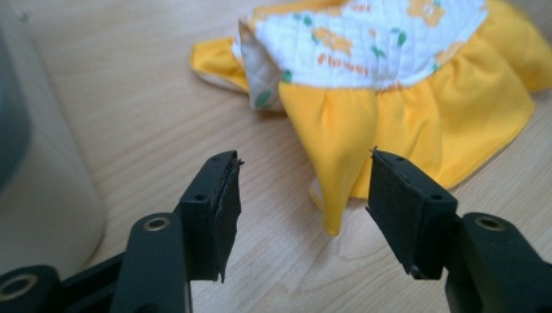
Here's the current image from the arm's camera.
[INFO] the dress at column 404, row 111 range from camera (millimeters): 181
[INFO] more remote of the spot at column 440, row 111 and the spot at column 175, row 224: spot at column 440, row 111
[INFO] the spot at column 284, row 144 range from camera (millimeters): 191
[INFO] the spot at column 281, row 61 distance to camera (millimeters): 156
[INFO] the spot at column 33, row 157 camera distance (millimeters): 96
